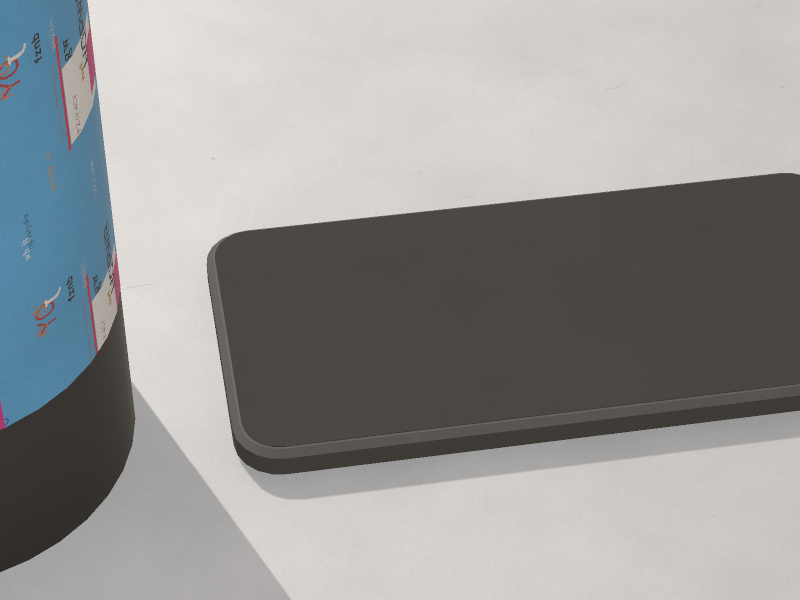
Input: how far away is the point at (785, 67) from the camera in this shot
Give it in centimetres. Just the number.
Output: 54.4
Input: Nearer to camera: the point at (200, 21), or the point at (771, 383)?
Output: point at (771, 383)
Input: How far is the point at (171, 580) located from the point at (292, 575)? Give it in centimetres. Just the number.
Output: 2.5
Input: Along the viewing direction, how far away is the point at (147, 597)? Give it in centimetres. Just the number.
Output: 41.3
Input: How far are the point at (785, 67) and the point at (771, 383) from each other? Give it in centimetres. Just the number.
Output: 12.8
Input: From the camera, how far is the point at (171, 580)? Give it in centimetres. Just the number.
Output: 41.6
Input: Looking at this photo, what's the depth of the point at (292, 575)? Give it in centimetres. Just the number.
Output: 41.7
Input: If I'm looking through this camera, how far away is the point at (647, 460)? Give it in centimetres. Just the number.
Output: 44.1
